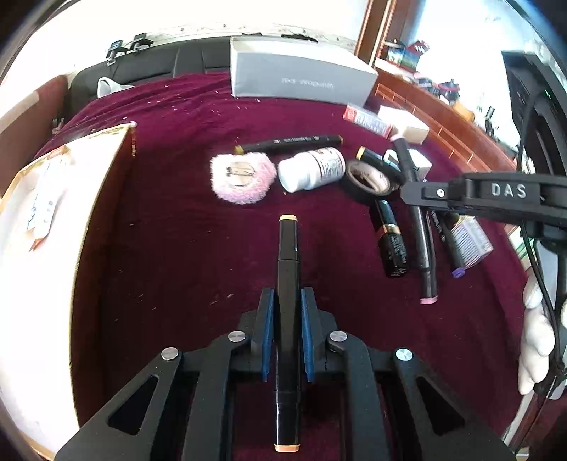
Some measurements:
1. Would a 4 inches slot accommodate the pink puff widthwise? Return a boolean.
true
2. Of the two, the grey box and the yellow-capped marker at pixel (287,144), which is closest to the camera? Tell me briefly.
Going with the yellow-capped marker.
3. Find the distance between the maroon cloth and the camera. [inches] Tell me briefly.
Somewhere near 6.0 inches.
4. If you measured from the camera, would the black lipstick tube or the tape roll be closer? Tell me briefly.
The black lipstick tube is the nearer one.
